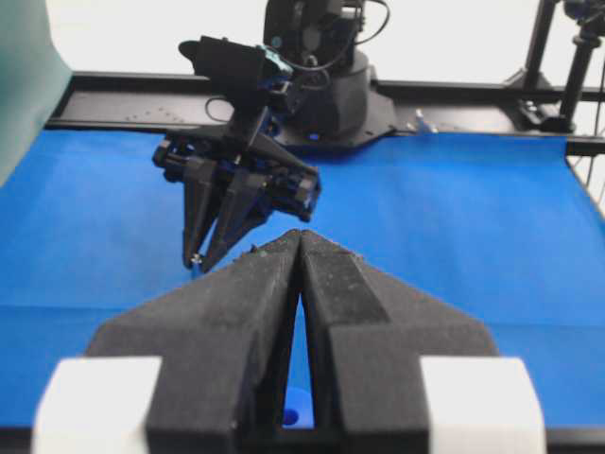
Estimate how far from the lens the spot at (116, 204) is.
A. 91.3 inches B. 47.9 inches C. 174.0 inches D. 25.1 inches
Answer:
D
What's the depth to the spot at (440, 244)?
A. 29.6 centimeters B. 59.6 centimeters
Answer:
B
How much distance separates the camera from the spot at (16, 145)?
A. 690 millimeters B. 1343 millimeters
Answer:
A
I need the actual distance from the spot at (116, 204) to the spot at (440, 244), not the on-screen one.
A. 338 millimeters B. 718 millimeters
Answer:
A
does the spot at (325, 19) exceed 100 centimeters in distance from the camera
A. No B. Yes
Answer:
A
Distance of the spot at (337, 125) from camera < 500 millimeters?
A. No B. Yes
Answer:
A
